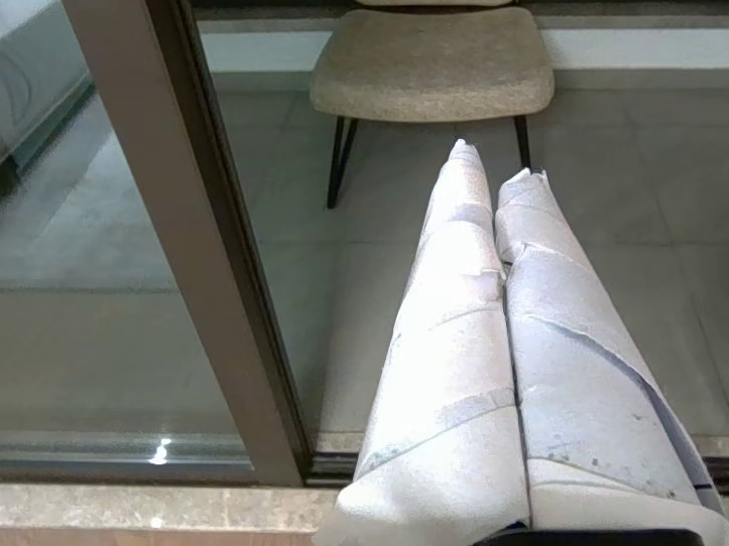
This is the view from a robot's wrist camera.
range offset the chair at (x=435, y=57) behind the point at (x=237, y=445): 0.48 m
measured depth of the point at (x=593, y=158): 1.88 m
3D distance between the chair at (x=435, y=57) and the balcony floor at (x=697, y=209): 0.82 m
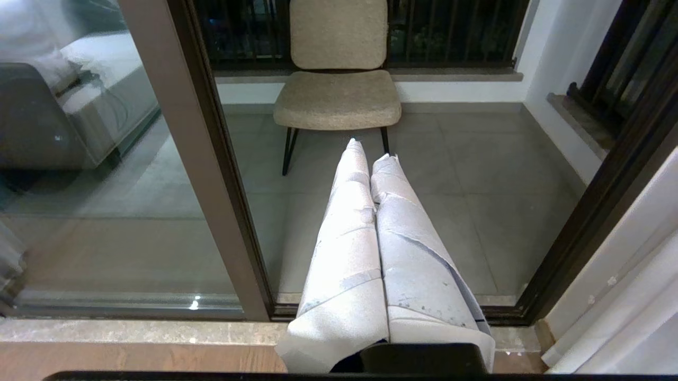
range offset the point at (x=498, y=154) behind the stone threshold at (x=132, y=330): 0.73 m
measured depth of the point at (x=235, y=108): 2.26 m
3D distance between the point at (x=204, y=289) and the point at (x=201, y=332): 0.17 m
